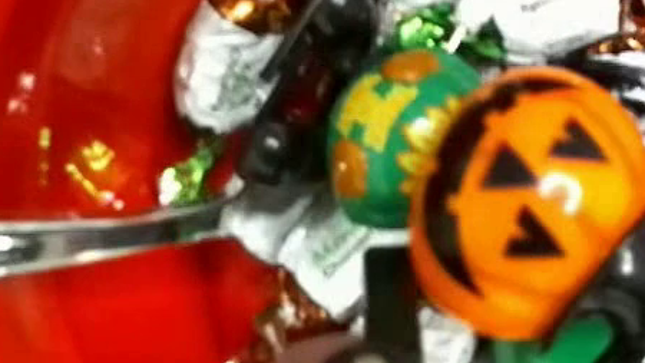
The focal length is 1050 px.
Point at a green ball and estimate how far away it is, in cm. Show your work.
Pixel: (400, 101)
Opposite edges: (345, 213), (430, 49)
Size in pixels = sqrt((430 - 345)^2 + (213 - 49)^2) = 185 px
Actual size: about 2.9 cm
Distance from the camera = focal length * actual size / size in pixels = 1050 * 2.9 / 185 = 16.5 cm
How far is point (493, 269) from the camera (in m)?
0.145
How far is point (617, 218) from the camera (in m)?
0.144
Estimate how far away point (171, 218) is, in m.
0.168
